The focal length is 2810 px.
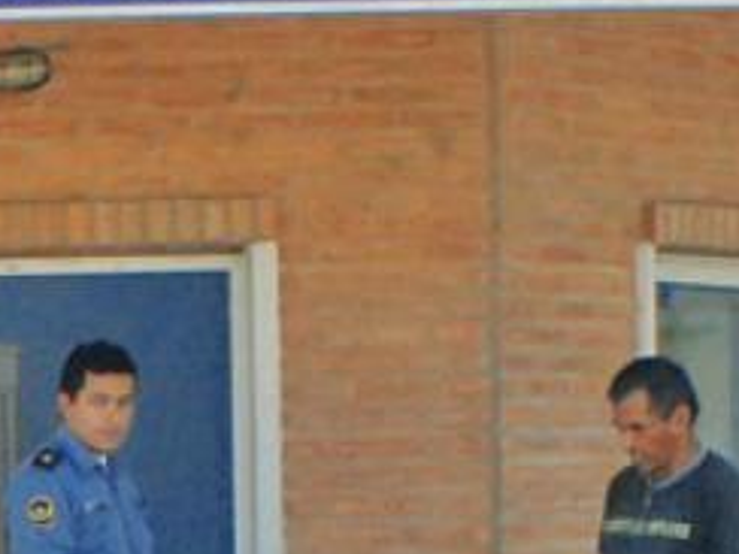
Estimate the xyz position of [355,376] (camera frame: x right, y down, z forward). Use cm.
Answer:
(-4, 28, 798)

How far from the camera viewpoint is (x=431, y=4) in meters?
6.33

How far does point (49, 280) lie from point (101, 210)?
87 cm

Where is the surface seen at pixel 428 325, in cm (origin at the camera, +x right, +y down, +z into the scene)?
(17, 14, 802)

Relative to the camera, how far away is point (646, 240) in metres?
8.39

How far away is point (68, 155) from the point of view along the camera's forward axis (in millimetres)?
7923

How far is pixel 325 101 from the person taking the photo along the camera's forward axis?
8031mm

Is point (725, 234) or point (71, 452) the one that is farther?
point (725, 234)

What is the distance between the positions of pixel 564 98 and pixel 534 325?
68 cm

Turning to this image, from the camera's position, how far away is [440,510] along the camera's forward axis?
803 centimetres

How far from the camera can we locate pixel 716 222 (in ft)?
28.0

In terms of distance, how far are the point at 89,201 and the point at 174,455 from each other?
114cm

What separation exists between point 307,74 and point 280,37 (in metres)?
0.13

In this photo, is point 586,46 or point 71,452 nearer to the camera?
point 71,452

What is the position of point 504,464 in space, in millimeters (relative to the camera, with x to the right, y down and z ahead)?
(379, 531, 8041)

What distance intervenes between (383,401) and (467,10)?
1.90 meters

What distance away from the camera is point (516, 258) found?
26.5 ft

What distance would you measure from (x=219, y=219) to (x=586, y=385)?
46.4 inches

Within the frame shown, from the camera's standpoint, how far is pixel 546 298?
8145 millimetres

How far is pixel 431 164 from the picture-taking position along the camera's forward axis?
8060mm

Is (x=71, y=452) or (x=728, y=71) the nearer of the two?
(x=71, y=452)
